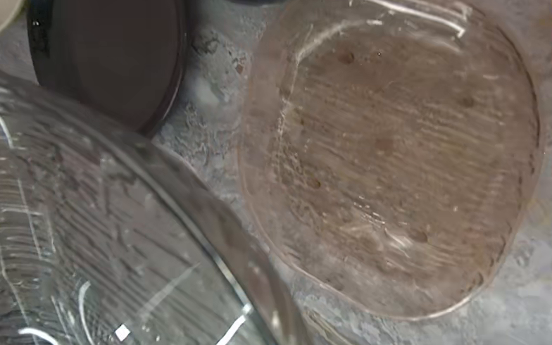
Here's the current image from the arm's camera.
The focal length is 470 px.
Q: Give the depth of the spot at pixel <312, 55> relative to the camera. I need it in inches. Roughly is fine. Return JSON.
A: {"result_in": 10}
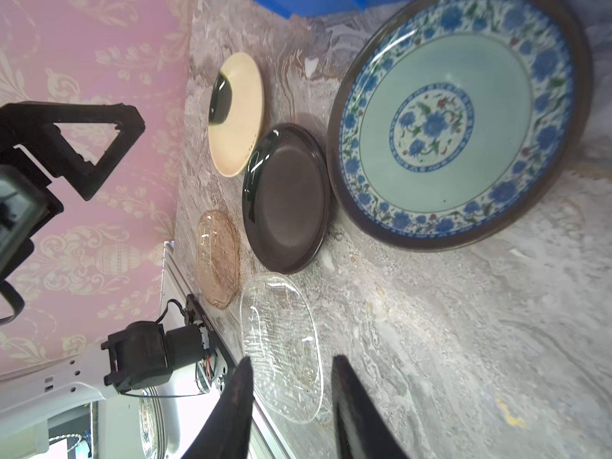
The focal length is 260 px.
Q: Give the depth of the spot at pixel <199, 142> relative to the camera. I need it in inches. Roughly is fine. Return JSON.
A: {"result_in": 19}
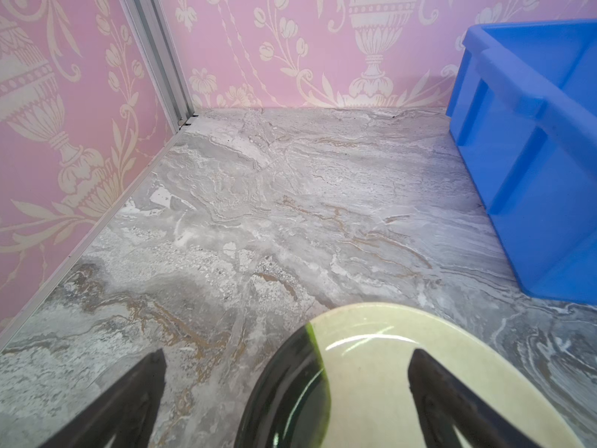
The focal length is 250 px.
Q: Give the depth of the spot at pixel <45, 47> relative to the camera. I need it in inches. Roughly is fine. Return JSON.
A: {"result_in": 9}
